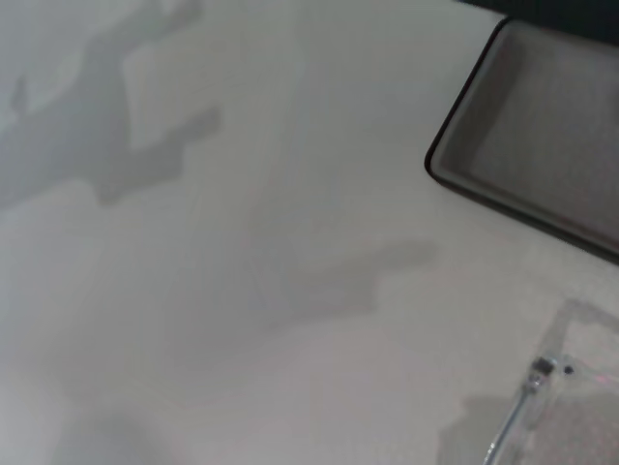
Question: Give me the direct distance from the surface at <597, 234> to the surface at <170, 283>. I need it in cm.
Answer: Approximately 19.6 cm.

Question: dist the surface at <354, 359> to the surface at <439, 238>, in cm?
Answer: roughly 6.1 cm

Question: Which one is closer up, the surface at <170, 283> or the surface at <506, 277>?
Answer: The surface at <506, 277> sits closer.

